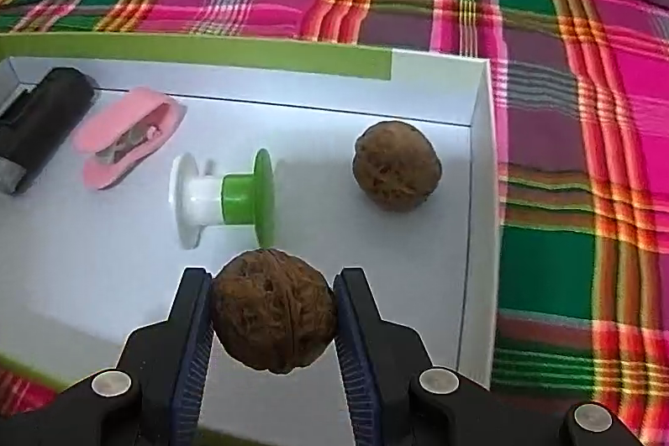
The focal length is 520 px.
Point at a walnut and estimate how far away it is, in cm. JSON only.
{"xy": [396, 167], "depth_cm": 16.7}
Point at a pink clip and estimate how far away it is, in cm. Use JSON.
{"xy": [125, 138], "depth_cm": 20.5}
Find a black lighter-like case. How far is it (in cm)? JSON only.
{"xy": [33, 138], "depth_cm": 21.1}
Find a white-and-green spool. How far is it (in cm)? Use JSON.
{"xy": [226, 201], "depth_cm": 16.5}
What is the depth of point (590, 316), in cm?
14.3
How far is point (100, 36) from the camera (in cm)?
22.6
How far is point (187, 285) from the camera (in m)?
0.109
